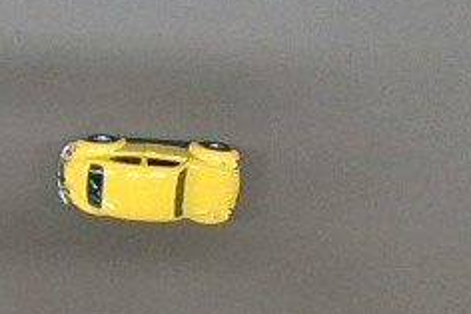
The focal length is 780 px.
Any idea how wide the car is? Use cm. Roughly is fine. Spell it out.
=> Five centimetres.
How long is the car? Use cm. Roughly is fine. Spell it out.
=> Eleven centimetres.
